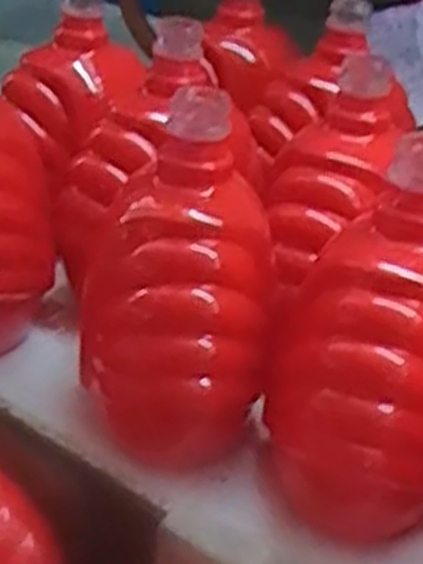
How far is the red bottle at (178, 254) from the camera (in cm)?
44.8
